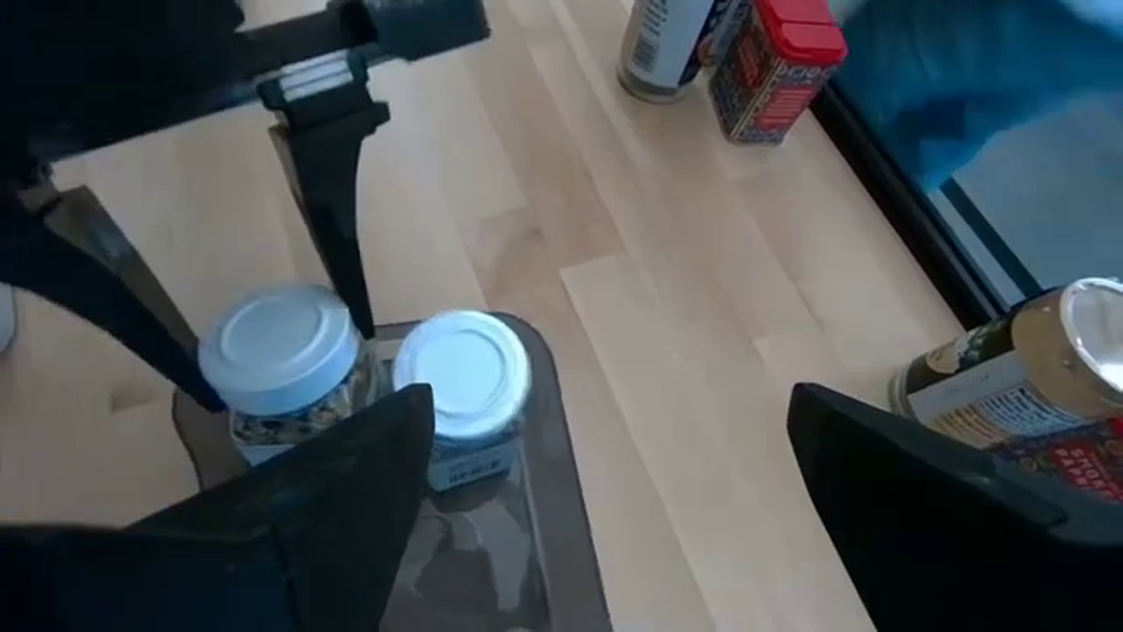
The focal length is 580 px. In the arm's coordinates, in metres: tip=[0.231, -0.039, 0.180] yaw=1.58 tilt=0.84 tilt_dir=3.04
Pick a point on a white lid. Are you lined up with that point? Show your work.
White lid: at (278, 348)
Spot straight below the gripper: (537, 532)
Error right in the image ≈ -0.090 m
Error up in the image ≈ 0.037 m
Image right, in the arm's axes = (cos(yaw), sin(yaw)) = (cos(1.58), sin(1.58)) = (-0.009, 1.000)
Image up, in the arm's axes = (-sin(yaw), cos(yaw)) = (-1.000, -0.009)
Move = error right * image right + error up * image up = -0.090 * (-0.009, 1.000) + 0.037 * (-1.000, -0.009) = (-0.036, -0.090) m
Target = tip + move = (0.231, -0.039) + (-0.036, -0.090) = (0.195, -0.129) m
Distance to move = sqrt((-0.036)^2 + (-0.090)^2) = 0.097 m
Lined up (within 0.02 m)? 0.097 >= 0.02, so no
